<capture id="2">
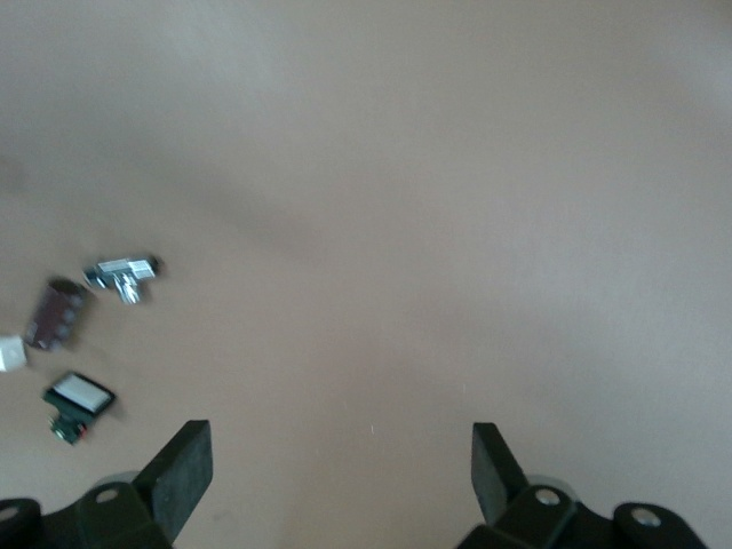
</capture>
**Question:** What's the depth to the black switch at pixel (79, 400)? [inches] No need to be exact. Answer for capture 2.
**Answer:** about 16in

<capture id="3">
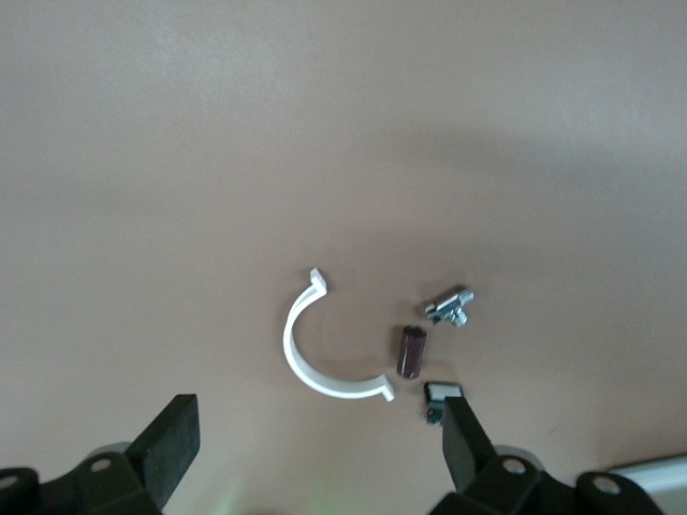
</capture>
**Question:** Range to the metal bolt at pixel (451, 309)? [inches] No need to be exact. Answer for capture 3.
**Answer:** about 19in

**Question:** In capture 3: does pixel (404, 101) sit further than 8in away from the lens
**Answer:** yes

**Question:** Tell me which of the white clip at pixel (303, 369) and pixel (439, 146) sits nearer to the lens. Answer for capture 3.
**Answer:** pixel (439, 146)

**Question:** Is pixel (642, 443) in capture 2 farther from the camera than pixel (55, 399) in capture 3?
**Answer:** no

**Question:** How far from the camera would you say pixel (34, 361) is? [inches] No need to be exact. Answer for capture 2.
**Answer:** about 17in

